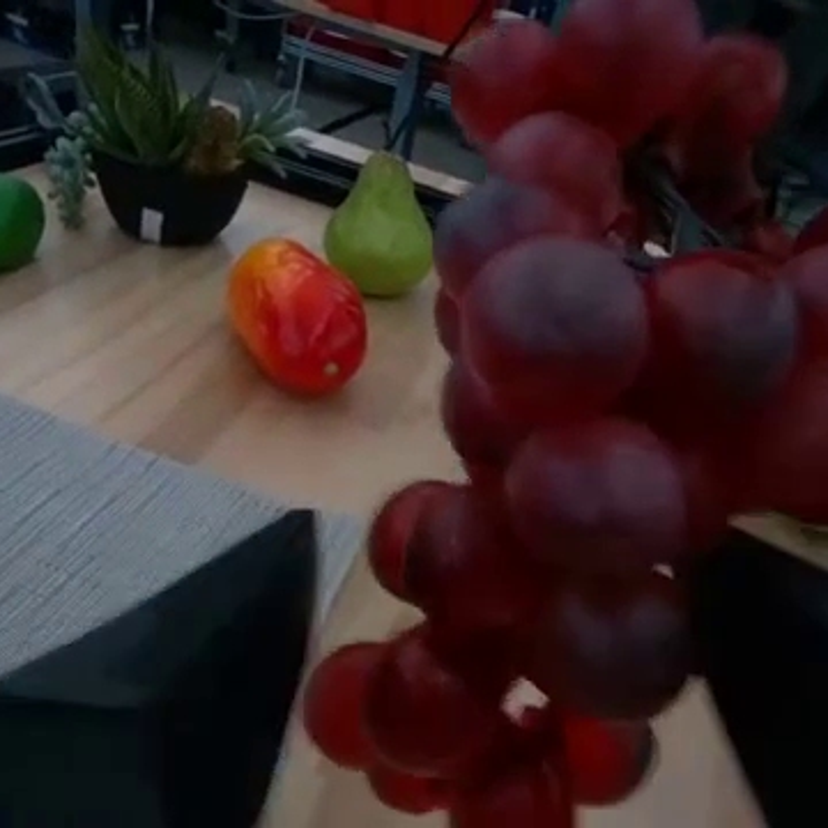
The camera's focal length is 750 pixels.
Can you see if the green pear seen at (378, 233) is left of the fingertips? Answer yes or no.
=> yes
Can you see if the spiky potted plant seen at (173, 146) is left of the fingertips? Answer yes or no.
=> yes
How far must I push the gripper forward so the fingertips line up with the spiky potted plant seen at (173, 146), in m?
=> 0.382 m
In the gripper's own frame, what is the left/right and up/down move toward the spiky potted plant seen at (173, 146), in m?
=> 0.171 m to the left / 0.058 m up
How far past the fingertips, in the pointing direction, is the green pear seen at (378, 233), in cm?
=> 39.2 cm
